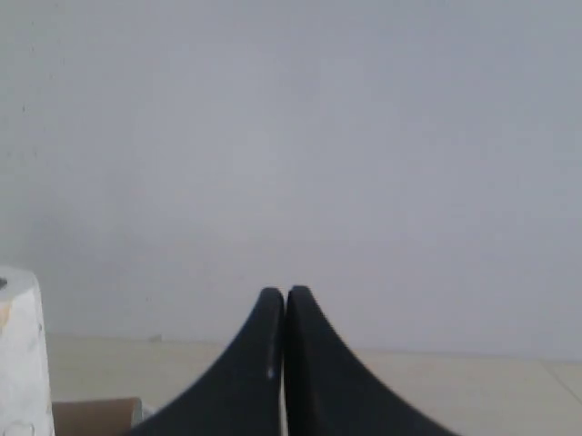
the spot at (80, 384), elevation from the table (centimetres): 0.0
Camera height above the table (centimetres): 33.4
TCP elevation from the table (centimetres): 28.4
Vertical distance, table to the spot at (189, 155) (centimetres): 29.1
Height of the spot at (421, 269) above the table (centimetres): 13.0
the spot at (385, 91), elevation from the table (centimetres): 38.4
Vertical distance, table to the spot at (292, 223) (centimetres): 19.3
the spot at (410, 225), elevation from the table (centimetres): 19.5
